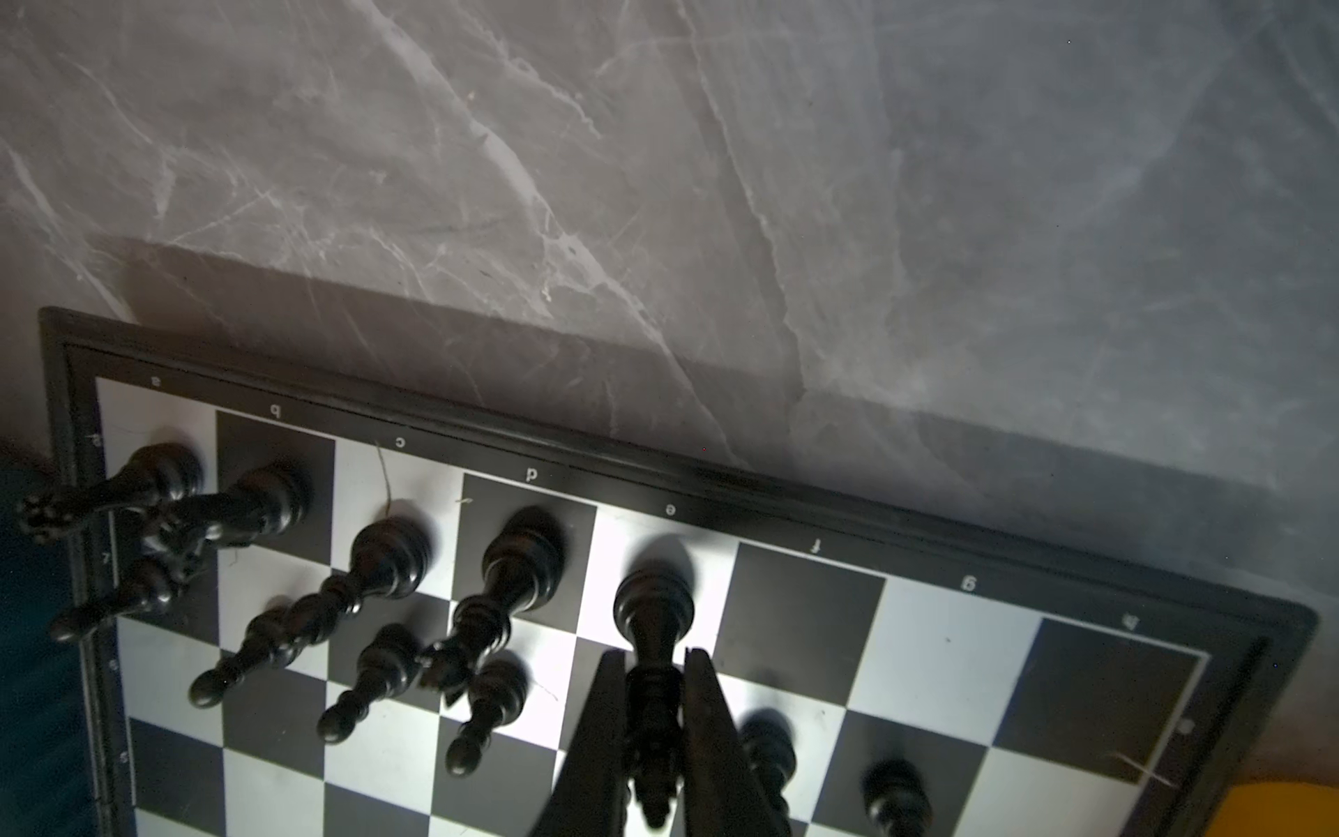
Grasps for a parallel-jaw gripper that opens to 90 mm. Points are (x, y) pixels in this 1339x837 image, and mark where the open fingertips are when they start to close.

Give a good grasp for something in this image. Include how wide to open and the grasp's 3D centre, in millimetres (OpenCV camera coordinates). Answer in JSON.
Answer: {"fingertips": [[242, 439], [282, 568]], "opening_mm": 33, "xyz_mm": [-100, 24, 120]}

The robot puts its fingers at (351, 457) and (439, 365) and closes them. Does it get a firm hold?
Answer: No

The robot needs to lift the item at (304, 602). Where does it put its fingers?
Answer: [[363, 520], [408, 617]]

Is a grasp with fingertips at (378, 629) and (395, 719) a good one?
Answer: Yes

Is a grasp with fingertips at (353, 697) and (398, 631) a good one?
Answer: Yes

